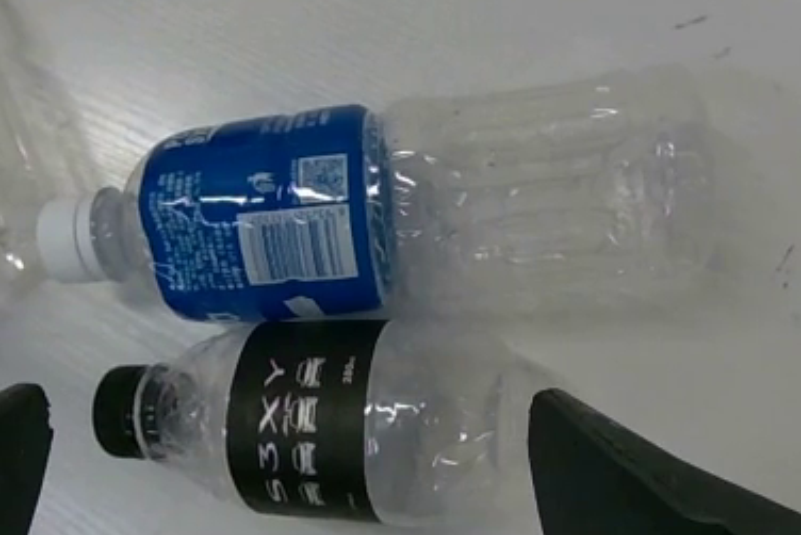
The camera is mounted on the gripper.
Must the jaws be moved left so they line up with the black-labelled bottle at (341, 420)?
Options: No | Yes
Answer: No
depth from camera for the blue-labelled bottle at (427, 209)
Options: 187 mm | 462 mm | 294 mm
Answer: 294 mm
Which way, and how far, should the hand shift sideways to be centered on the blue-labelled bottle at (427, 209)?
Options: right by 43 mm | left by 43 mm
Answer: right by 43 mm
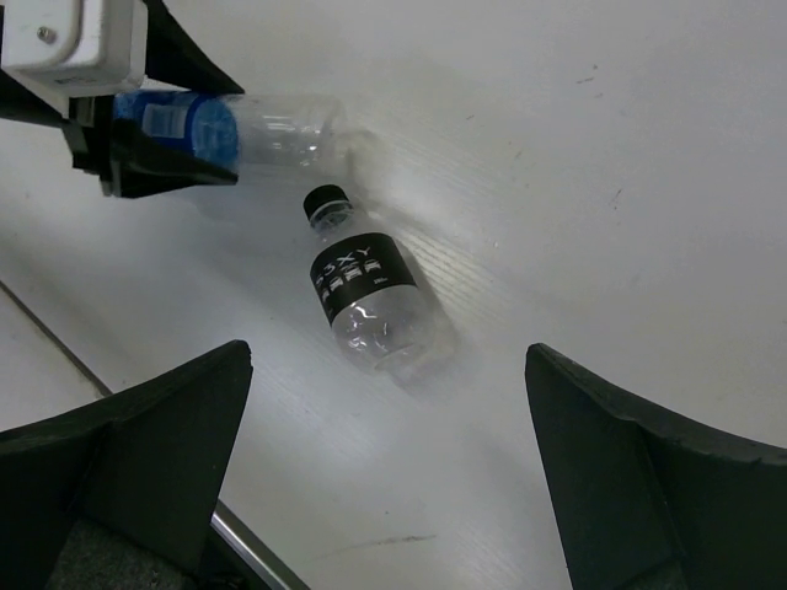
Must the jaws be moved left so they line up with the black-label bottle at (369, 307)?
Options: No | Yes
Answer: Yes
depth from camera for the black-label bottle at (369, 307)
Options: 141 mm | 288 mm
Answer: 288 mm
